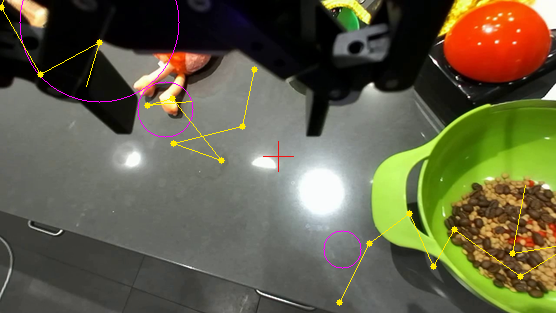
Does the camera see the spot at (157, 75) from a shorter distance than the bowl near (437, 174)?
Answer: No
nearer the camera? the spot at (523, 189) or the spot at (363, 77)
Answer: The spot at (363, 77)
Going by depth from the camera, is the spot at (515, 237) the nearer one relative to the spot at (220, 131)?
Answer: Yes
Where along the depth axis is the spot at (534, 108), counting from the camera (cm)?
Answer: ~29.6 centimetres
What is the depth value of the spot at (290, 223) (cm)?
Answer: ~38.4 centimetres
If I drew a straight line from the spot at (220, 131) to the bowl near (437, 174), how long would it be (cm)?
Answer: ~29.2 centimetres
